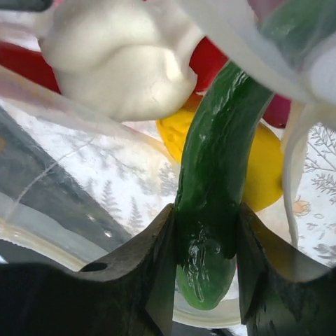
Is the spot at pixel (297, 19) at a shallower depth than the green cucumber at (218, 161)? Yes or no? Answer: yes
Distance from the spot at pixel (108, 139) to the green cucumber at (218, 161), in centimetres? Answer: 21.7 centimetres
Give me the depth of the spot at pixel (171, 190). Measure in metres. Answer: 0.309 metres
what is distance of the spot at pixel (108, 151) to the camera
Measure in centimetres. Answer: 31.4 centimetres
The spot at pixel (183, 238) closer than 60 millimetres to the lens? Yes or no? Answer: no
